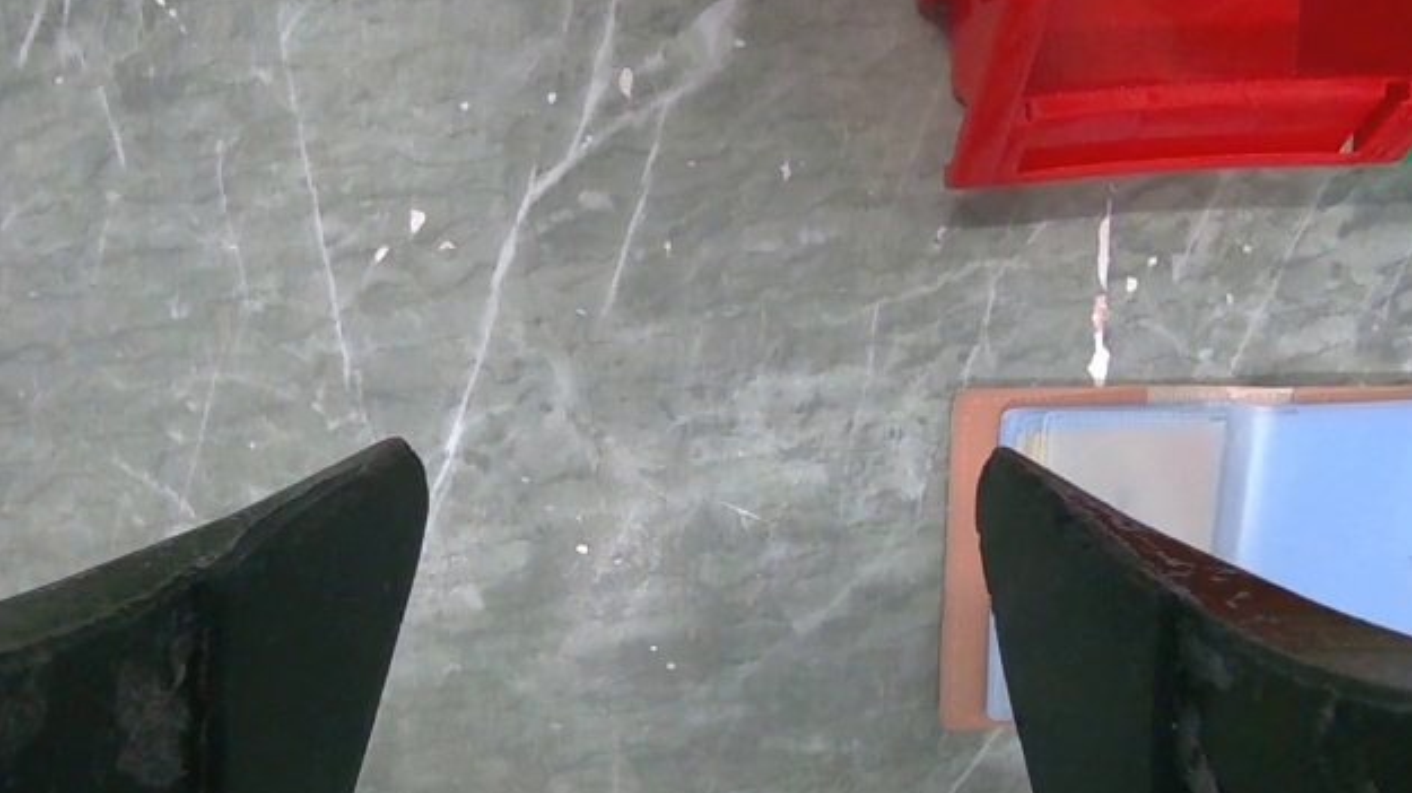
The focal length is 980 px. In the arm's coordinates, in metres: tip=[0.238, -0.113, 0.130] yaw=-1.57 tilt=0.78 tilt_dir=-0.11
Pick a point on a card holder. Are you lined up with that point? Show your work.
Card holder: pixel (1300, 480)
Going straight down, the gripper lands at: (669, 354)
Gap right in the picture: about 0.180 m
Gap up in the picture: about -0.034 m
Picture right, in the arm's axes = (cos(yaw), sin(yaw)) = (cos(-1.57), sin(-1.57)) = (0.001, -1.000)
Picture up, in the arm's axes = (-sin(yaw), cos(yaw)) = (1.000, 0.001)
Move = gap right * picture right + gap up * picture up = 0.180 * (0.001, -1.000) + (-0.034) * (1.000, 0.001) = (-0.034, -0.180) m
Target = tip + move = (0.238, -0.113) + (-0.034, -0.180) = (0.204, -0.293) m
Distance to move = sqrt((-0.034)^2 + (-0.180)^2) = 0.183 m
Lined up (within 0.02 m)? 0.183 >= 0.02, so no
